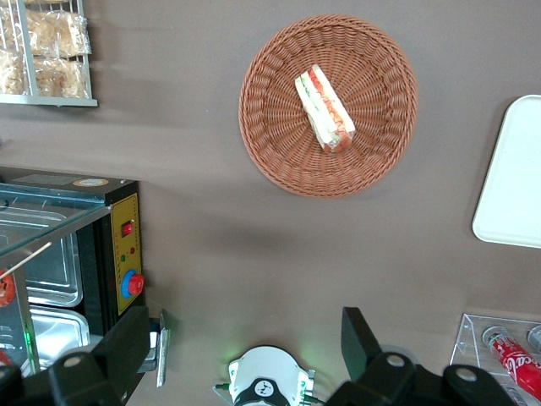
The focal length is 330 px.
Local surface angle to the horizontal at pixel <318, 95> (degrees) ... 42 deg
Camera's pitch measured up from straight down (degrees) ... 17 deg
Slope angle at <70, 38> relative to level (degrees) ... 7 deg
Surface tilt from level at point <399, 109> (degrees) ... 62 deg
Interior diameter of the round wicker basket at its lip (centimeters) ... 27.6 cm
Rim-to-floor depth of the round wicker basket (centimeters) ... 4.8 cm
